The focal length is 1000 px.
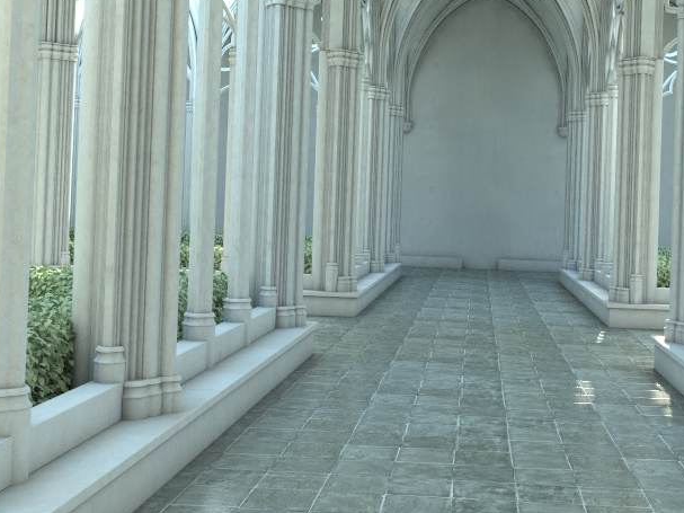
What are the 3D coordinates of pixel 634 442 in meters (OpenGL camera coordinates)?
(2.20, -1.39, -7.45)

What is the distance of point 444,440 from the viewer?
7.41m

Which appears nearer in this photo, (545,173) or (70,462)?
(70,462)

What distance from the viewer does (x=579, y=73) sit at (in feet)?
74.2

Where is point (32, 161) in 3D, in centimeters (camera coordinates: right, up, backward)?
(-146, 45, -485)

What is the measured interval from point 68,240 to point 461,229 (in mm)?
13962

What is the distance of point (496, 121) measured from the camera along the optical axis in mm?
27627

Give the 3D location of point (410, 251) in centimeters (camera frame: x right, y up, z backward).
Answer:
(194, 13, -2814)

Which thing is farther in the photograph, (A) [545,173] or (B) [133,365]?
(A) [545,173]

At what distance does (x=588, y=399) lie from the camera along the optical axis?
9.09 m

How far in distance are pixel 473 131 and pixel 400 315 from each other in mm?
13131

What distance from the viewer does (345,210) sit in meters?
15.5

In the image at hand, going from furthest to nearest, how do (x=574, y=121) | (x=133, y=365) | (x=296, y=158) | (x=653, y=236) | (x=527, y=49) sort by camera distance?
(x=527, y=49), (x=574, y=121), (x=653, y=236), (x=296, y=158), (x=133, y=365)

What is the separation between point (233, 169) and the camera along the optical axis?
938 cm

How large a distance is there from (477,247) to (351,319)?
13.5 metres

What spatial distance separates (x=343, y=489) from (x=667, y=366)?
17.4 ft

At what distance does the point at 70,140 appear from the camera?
52.9 feet

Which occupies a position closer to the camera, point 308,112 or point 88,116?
point 88,116

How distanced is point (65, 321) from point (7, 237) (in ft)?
5.84

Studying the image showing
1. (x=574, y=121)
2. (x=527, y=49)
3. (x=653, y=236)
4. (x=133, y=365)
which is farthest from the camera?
(x=527, y=49)

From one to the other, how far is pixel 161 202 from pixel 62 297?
224 cm

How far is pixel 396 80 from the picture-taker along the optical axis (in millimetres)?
23258

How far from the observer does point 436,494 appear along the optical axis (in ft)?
19.8
